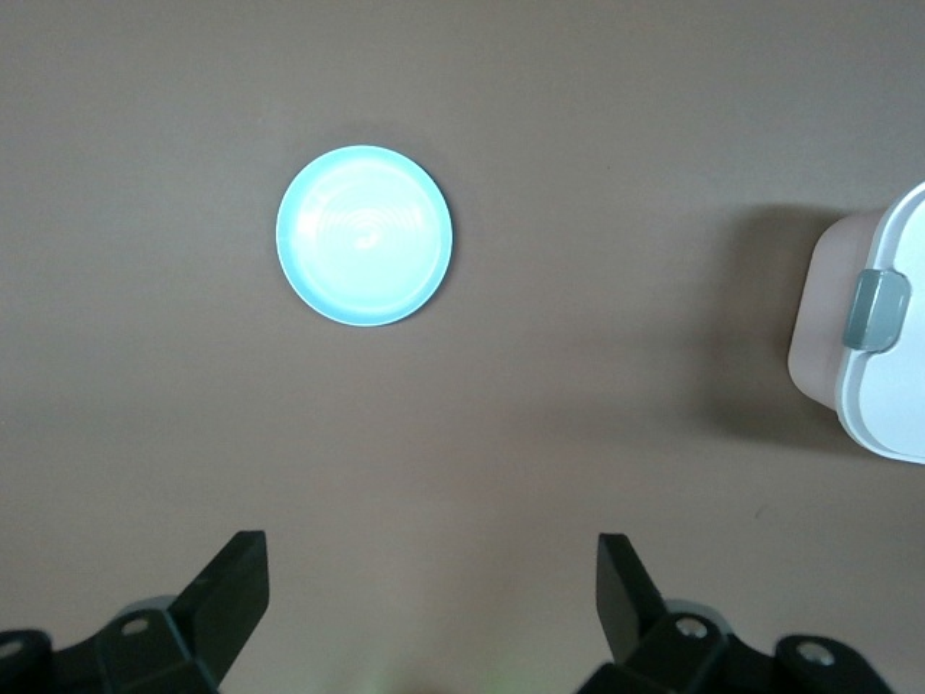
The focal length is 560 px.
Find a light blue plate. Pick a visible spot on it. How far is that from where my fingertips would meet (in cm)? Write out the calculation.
Where the fingertips would meet: pixel (431, 565), depth ~ 16.4 cm
Light blue plate: pixel (364, 230), depth ~ 59.3 cm
Forward = object depth - fingertip depth = 59.3 - 16.4 = 42.9 cm
Right of the fingertips ~ -9.8 cm
Down from the fingertips ~ -19.2 cm
Straight-line distance = sqrt(forward**2 + right**2 + down**2) = sqrt(42.9**2 + (-9.8)**2 + (-19.2)**2) = 48.0 cm
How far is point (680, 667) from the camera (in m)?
0.09
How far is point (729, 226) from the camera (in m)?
0.58
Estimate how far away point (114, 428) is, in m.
0.65
